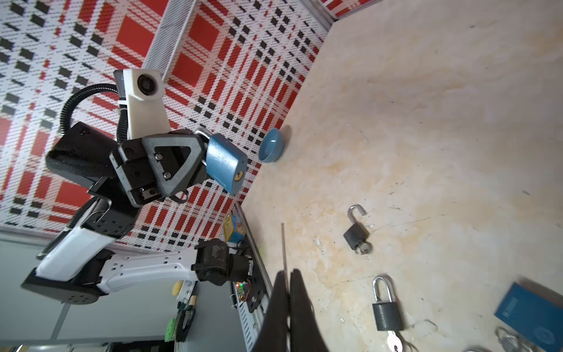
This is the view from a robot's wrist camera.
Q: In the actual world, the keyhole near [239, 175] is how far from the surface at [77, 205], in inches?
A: Estimated: 30in.
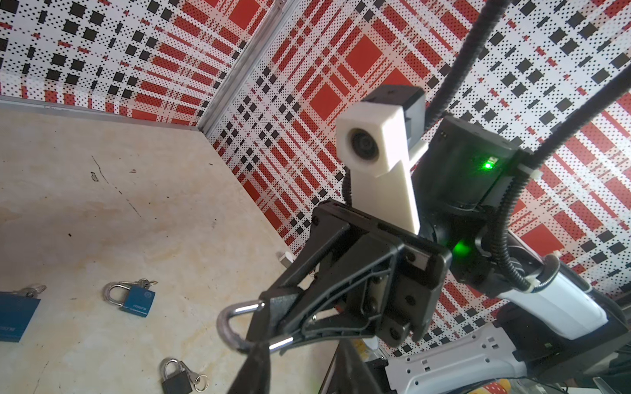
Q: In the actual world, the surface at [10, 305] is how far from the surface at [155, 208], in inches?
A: Estimated: 10in.
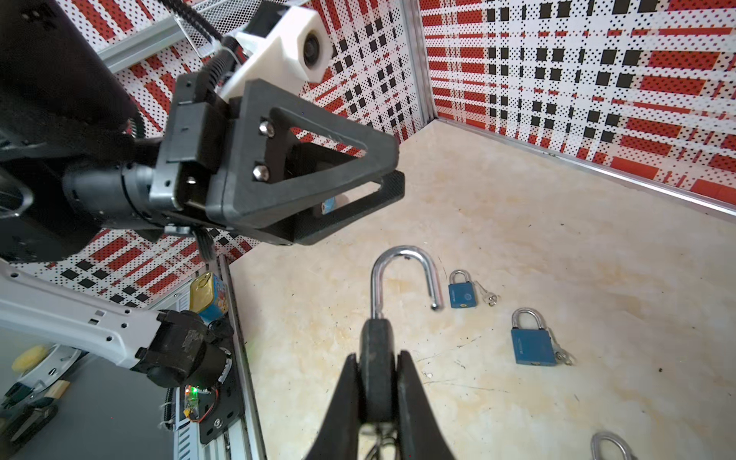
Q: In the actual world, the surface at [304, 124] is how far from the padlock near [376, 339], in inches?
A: Estimated: 4in.
